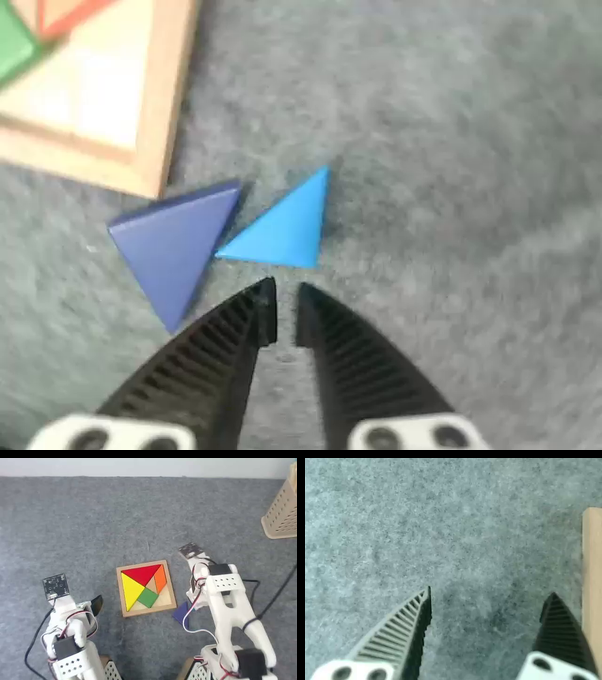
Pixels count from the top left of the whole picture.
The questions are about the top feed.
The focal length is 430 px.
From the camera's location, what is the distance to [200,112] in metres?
0.133

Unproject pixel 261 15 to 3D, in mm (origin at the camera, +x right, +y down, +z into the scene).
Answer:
(-10, -58, 121)

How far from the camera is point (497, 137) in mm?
134

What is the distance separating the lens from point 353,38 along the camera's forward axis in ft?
0.403

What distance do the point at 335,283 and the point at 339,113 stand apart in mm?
63

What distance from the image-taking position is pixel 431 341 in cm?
16.9

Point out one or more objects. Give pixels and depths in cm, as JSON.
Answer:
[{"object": "dark blue triangle", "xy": [175, 248], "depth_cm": 14.4}, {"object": "light blue triangle", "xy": [282, 226], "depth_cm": 14.1}]

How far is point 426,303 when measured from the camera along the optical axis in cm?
16.1

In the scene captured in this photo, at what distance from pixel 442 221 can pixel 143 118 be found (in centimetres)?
10.2

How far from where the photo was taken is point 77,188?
0.473 feet

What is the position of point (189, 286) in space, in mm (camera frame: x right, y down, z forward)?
(-38, 23, 151)

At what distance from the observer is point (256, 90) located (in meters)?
0.130

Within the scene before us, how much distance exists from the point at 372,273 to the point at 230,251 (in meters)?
0.053

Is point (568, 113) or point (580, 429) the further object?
point (580, 429)

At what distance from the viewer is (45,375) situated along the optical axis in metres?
0.181

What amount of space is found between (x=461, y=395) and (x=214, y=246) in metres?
0.122

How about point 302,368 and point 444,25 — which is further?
point 302,368
